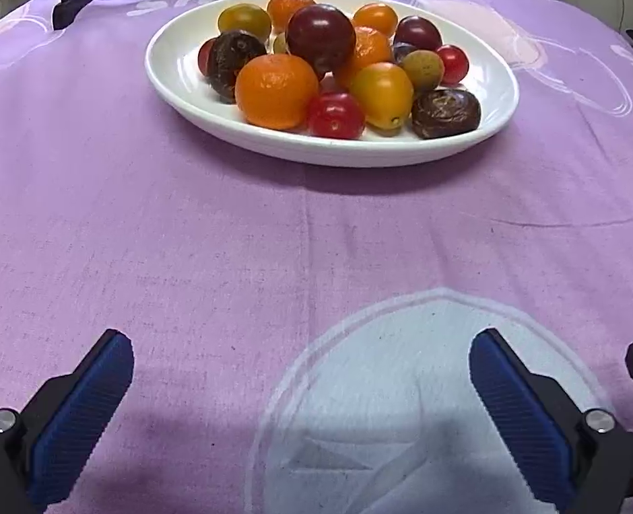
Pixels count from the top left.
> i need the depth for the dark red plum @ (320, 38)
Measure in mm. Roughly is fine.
208 mm
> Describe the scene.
A white plate piled with small round produce in orange, red, yellow-green and dark brown sits toward the back of a cloth-covered surface. The cloth is purple with pale circular designs. Two dark gripper fingers with blue ridged pads reach in from the lower left and right.
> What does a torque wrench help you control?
How tightly a bolt is fastened
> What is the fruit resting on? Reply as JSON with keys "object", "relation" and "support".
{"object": "fruit", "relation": "on", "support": "white plate"}
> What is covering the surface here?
A purple patterned cloth
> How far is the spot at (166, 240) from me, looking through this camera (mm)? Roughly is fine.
180 mm
